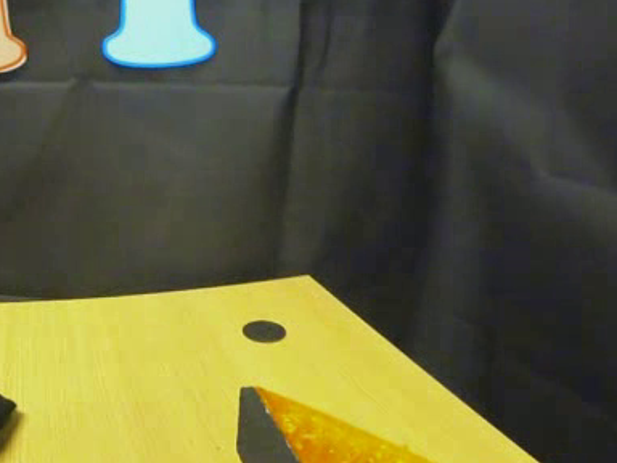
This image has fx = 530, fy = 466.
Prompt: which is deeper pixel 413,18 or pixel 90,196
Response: Pixel 413,18.

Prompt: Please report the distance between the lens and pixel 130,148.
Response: Around 73.3 centimetres.

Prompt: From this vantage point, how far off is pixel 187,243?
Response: Estimated at 80.6 centimetres.

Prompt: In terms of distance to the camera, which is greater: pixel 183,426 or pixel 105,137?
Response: Pixel 105,137, it's more distant.

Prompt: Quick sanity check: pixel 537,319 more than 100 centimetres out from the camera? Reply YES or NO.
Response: NO

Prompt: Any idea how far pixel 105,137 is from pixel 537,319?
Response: It comes to 77.1 centimetres.

